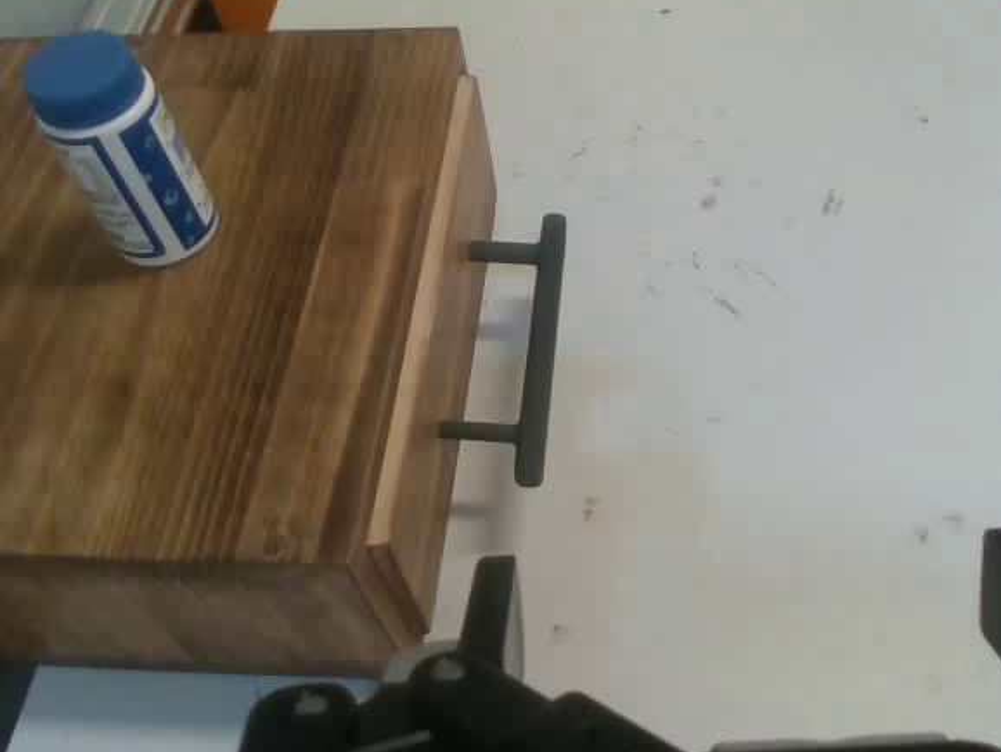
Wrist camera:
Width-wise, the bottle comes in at 5.0 centimetres.
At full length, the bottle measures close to 11.1 centimetres.
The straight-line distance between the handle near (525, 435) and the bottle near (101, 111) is 24.6 centimetres.
